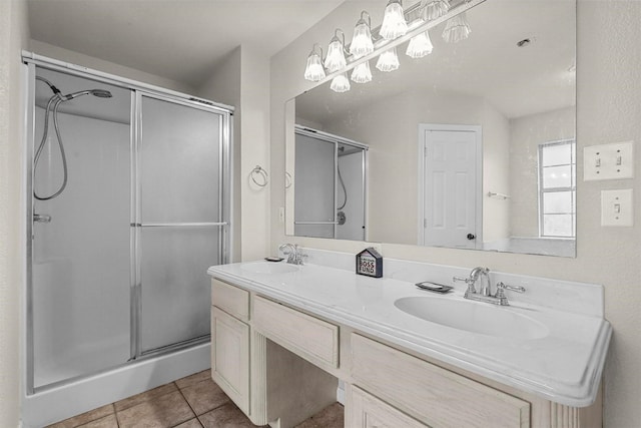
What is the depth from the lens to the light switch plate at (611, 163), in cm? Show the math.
Edges: (582, 160), (633, 160)
Physical span across the view ≈ 15.2 cm
Apparent span = 633 - 582 = 51 px
Focal length ≈ 300 px
Depth = focal length * physical span / apparent span = 300 * 15.2 / 51 = 89.4 cm
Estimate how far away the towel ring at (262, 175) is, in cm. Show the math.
Edges: (252, 169), (267, 185)
Physical span across the view ≈ 16.8 cm
Apparent span = sqrt((267 - 252)^2 + (185 - 169)^2) = 22 px
Depth = focal length * physical span / apparent span = 300 * 16.8 / 22 = 229.1 cm
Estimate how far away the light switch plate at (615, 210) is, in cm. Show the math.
Edges: (616, 189), (616, 226)
Physical span across the view ≈ 11.0 cm
Apparent span = 226 - 189 = 37 px
Depth = focal length * physical span / apparent span = 300 * 11.0 / 37 = 89.2 cm
